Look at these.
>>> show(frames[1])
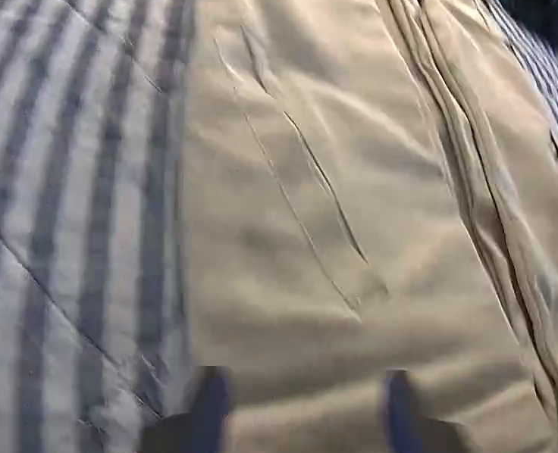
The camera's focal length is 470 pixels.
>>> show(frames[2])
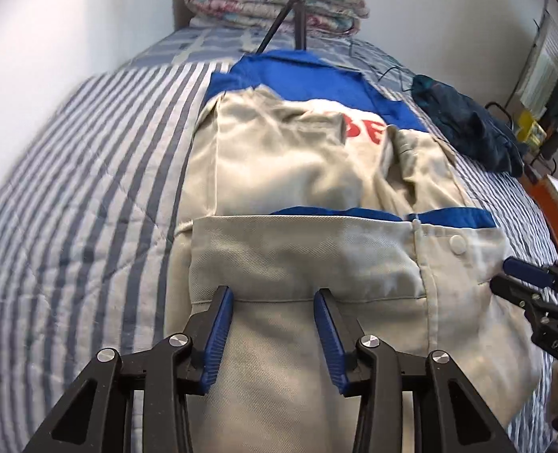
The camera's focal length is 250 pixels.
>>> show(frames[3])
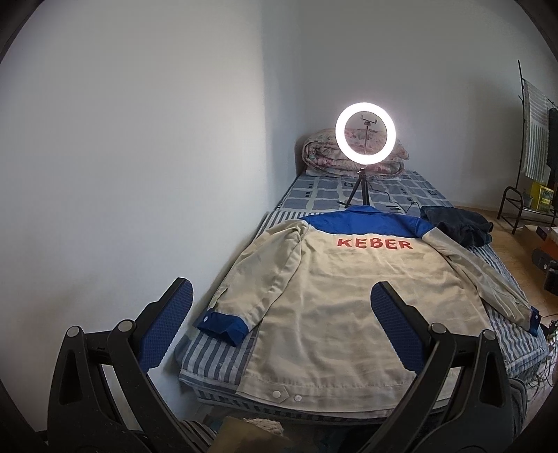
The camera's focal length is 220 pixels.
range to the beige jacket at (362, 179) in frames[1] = 0.18 metres
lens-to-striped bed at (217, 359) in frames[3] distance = 0.30 metres
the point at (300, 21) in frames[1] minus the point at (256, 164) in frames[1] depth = 0.05 metres
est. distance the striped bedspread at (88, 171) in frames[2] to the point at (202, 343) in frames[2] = 0.19 metres
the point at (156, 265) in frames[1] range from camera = 0.15 metres
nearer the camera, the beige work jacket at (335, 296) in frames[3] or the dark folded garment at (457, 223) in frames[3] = the beige work jacket
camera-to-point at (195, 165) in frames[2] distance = 0.17 metres
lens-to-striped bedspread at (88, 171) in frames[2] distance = 0.17 metres
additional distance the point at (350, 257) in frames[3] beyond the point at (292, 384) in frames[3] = 0.28 metres
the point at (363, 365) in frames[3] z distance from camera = 0.27 metres
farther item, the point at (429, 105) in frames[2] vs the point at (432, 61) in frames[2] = the point at (432, 61) in frames[2]
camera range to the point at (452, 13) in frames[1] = 0.34 metres
